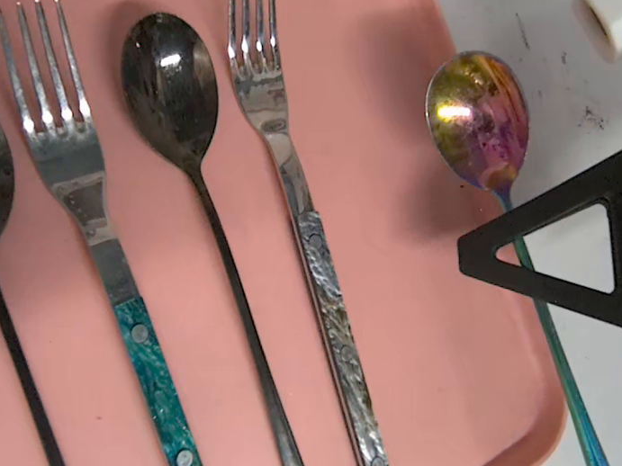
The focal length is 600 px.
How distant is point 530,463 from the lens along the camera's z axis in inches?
11.54

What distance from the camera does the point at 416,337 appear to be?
0.29 meters

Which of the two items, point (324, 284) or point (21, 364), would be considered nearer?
point (21, 364)

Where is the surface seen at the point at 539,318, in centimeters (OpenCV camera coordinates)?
(11.6, 4.1, 31.1)

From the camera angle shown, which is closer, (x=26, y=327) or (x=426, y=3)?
(x=26, y=327)

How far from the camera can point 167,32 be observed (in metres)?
0.23

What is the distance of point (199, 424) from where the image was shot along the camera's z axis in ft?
0.76

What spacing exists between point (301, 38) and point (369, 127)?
5.1 cm

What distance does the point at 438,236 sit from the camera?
0.30 metres

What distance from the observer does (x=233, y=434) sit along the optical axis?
0.24 metres

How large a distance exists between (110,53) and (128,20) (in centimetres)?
1.6

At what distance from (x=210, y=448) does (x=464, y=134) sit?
0.16m

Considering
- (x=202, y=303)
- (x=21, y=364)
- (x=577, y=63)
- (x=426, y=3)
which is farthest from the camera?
(x=577, y=63)

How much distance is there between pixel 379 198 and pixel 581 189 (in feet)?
0.30

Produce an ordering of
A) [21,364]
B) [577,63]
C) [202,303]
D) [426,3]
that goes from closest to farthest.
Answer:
1. [21,364]
2. [202,303]
3. [426,3]
4. [577,63]

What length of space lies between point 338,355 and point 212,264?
2.52 inches

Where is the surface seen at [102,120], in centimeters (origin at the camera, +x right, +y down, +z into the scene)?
(-8.2, -4.1, 23.7)

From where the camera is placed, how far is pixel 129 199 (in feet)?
0.77

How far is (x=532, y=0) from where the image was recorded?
370mm

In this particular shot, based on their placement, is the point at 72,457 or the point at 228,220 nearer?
the point at 72,457

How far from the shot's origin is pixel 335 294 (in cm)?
26.0

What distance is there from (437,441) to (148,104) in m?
0.19

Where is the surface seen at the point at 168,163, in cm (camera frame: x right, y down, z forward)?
(-5.8, -2.6, 24.5)
